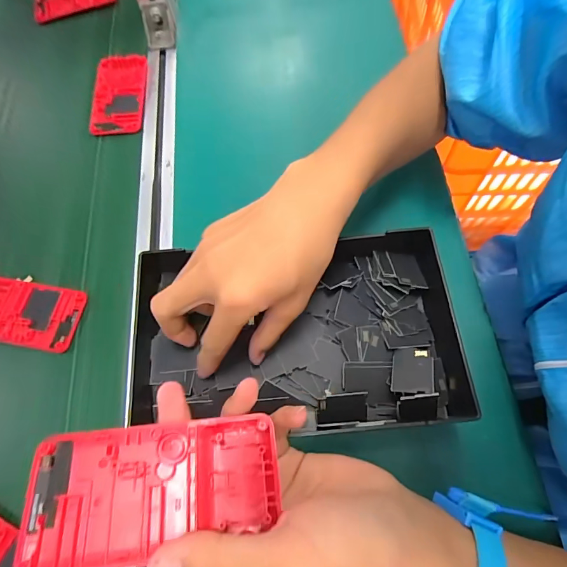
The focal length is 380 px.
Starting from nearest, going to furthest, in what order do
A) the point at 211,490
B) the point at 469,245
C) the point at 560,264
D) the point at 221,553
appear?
the point at 221,553 < the point at 211,490 < the point at 560,264 < the point at 469,245

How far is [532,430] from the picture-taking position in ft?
1.138

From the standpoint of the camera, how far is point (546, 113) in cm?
27.8

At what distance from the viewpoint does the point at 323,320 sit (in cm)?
33.5

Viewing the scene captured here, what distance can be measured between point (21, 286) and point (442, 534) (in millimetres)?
410

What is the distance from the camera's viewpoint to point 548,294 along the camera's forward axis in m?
0.287

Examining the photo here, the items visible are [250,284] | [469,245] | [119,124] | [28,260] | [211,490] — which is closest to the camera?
[211,490]

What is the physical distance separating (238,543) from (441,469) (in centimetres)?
20.8

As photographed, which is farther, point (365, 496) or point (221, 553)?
point (365, 496)

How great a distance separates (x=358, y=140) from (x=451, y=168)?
12.21 inches

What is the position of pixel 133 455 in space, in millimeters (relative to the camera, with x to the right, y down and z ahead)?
(-78, 89, 194)

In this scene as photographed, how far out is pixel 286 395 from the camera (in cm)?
30.7

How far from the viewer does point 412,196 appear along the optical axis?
1.277 ft

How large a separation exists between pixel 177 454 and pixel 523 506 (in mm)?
275

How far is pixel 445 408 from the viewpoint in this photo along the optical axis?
12.22 inches

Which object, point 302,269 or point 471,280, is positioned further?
point 471,280

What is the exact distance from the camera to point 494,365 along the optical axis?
335mm

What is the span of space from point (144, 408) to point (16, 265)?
3.190ft

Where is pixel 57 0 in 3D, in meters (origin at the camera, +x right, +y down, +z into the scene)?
(-0.326, -0.409, 0.550)

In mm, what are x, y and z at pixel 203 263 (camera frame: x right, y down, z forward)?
(-54, -13, 254)

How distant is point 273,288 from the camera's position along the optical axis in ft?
0.806

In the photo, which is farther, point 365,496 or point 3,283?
point 3,283

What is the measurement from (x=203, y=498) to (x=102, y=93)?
0.487 m
